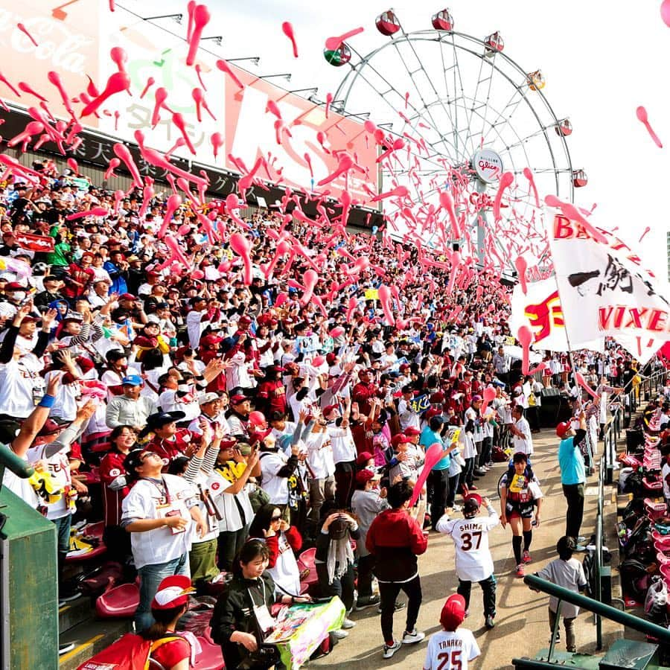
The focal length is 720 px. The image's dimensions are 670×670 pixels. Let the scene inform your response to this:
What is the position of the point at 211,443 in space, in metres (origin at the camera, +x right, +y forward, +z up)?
(-0.89, 5.17, -0.78)

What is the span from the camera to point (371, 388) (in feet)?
29.5

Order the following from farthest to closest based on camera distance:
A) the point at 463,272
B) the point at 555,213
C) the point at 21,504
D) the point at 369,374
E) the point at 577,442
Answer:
the point at 463,272, the point at 369,374, the point at 577,442, the point at 555,213, the point at 21,504

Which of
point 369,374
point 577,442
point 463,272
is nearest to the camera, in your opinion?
point 577,442

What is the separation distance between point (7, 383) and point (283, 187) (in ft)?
69.3

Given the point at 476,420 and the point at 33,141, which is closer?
the point at 476,420

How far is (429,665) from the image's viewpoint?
430 centimetres

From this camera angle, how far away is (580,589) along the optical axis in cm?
581

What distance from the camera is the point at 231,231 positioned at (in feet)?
59.9

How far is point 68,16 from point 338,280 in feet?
30.1

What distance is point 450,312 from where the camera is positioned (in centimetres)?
1892

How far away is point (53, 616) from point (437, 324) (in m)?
16.5

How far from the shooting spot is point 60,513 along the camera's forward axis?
4.74m

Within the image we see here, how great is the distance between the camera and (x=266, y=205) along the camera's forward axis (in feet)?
85.1

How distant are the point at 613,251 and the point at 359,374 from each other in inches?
224

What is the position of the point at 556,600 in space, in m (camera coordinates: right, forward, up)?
(1.66, 5.36, -1.99)

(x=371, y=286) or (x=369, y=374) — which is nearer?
(x=369, y=374)

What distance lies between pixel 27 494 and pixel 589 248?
364 centimetres

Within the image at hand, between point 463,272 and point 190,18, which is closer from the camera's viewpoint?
point 190,18

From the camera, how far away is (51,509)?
4664 mm

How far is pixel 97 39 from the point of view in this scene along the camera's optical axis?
1816 centimetres

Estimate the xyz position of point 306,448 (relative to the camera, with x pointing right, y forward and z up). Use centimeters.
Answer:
(-28, 692, -110)

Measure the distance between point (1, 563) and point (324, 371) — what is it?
26.9ft
